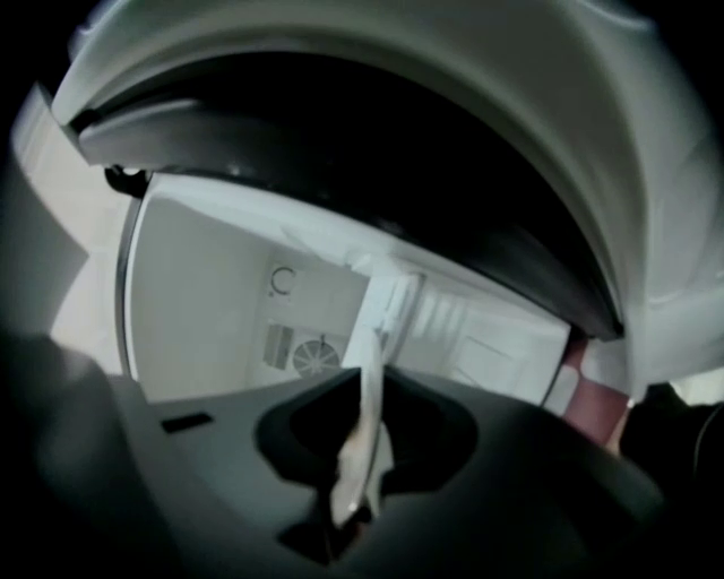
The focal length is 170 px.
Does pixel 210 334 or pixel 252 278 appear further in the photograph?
pixel 252 278

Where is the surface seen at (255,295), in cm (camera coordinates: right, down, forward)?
(-18.0, 1.6, 25.2)

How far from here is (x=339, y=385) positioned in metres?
0.082

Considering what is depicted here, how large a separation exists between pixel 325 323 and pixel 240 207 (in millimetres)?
232

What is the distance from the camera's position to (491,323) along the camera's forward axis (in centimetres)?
23.1

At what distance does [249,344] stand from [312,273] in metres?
0.178

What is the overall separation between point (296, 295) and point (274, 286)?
42mm

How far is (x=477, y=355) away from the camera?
0.781 feet

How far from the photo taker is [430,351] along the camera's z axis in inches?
12.26

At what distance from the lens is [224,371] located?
0.659ft

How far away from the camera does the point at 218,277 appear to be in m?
0.160

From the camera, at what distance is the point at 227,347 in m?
0.204

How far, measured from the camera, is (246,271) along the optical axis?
211mm

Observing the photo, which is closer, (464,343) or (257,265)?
(257,265)

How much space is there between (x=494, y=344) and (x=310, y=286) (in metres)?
0.304

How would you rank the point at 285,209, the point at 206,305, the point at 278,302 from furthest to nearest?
the point at 278,302
the point at 206,305
the point at 285,209

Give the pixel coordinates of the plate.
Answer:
(370,420)

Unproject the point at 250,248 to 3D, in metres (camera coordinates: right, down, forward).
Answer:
(-0.154, -0.051, 0.203)
